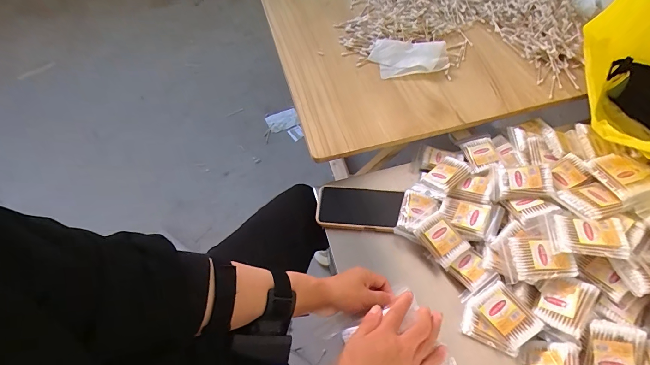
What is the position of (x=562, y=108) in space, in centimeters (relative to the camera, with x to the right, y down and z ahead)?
(55.5, -17.4, 75.0)

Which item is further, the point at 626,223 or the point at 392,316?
the point at 626,223

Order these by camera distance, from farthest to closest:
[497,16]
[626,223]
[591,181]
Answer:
[497,16] → [591,181] → [626,223]

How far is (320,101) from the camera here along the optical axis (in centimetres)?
70.4

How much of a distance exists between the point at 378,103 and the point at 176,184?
86.2 cm

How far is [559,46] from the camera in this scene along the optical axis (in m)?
0.693

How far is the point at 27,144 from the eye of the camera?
1265 millimetres

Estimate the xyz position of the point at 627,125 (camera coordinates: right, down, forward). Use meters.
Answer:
(0.583, -0.110, 0.620)

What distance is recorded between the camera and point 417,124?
1.965 ft

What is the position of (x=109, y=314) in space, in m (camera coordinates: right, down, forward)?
(-0.170, 0.104, 0.253)

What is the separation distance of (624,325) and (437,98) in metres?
0.451

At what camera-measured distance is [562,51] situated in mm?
690

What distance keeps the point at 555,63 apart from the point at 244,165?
989mm

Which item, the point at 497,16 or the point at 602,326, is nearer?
the point at 602,326

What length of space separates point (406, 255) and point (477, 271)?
0.366ft

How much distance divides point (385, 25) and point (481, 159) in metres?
0.388

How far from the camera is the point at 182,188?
1183mm

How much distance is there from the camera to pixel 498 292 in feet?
1.479

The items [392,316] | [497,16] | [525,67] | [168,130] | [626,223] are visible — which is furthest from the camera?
[168,130]

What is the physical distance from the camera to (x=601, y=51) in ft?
1.561

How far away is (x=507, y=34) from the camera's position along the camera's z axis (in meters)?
0.746

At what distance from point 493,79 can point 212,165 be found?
0.957 metres

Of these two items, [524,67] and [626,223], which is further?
[524,67]
